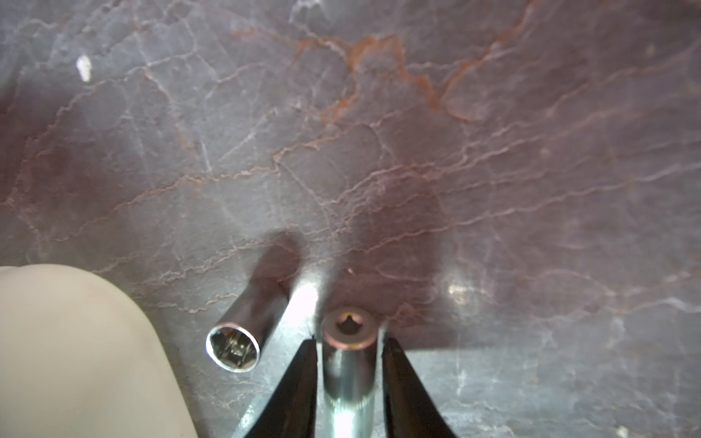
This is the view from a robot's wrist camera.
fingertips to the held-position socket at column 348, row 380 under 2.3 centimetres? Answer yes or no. yes
